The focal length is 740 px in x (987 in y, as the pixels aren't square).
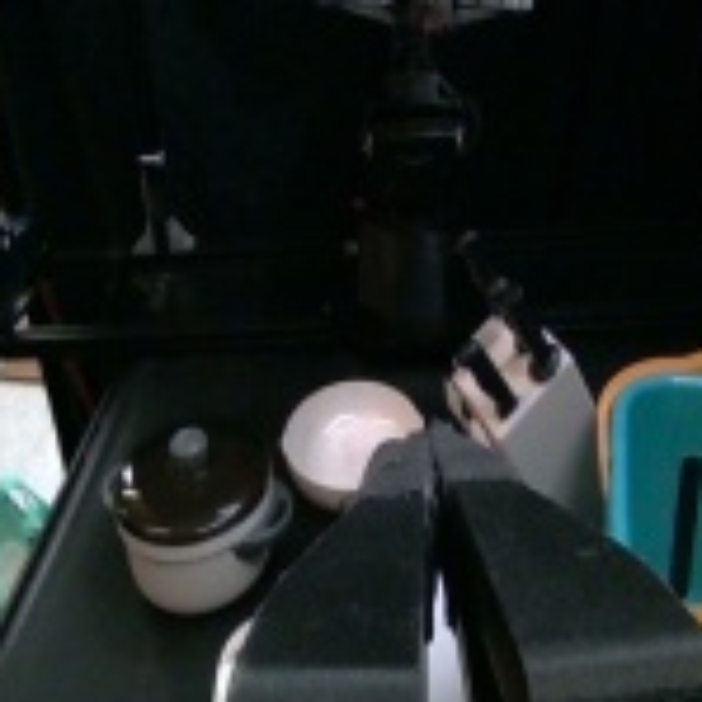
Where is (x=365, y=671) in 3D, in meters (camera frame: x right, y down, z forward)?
(0.001, 0.024, 0.075)

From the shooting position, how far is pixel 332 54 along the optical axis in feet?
2.86

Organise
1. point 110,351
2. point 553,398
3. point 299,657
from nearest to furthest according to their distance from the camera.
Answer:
point 299,657, point 553,398, point 110,351

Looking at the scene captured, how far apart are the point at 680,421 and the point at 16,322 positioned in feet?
2.23

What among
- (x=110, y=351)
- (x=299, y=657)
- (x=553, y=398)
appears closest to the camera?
(x=299, y=657)

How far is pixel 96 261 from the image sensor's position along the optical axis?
937 millimetres

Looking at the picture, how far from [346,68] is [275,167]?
4.89 inches

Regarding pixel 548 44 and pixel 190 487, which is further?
pixel 548 44

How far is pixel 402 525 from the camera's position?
0.10 metres

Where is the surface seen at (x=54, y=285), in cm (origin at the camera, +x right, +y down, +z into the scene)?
(-36.4, -6.0, 93.5)

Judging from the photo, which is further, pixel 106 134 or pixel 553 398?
pixel 106 134

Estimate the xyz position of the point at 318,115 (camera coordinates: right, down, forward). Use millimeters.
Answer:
(-38, -210, 894)

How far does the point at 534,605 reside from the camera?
0.272ft

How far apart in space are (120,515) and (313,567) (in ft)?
1.51

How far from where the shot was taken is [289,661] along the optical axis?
7.7 centimetres

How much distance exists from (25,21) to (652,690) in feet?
3.03

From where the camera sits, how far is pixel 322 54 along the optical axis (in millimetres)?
871

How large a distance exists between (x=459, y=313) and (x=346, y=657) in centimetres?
71.0

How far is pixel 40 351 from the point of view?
2.678 ft

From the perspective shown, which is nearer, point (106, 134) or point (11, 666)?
point (11, 666)

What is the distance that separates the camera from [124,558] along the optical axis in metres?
0.59

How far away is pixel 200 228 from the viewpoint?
0.94 m

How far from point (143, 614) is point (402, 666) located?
20.22 inches
